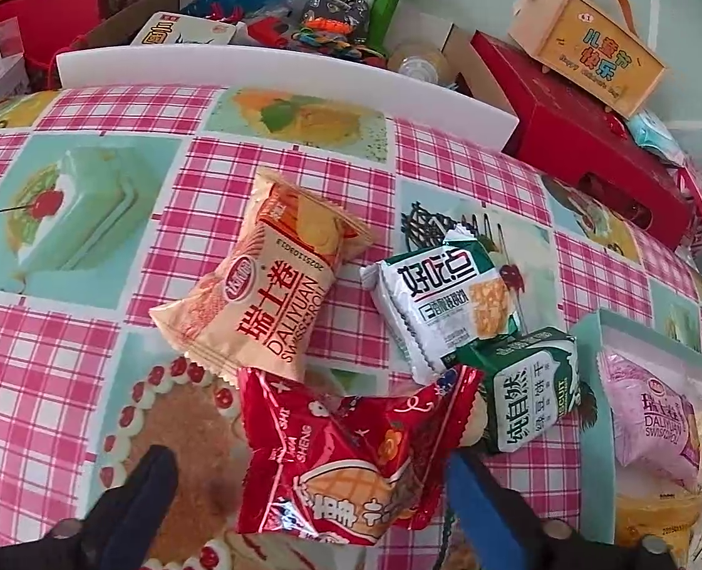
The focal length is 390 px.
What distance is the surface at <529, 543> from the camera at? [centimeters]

6.1

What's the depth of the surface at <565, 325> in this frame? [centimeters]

22.7

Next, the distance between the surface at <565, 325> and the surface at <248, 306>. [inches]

8.0

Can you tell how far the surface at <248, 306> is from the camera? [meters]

0.132

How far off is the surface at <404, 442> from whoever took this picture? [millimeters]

108

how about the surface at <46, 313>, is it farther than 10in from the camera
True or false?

false

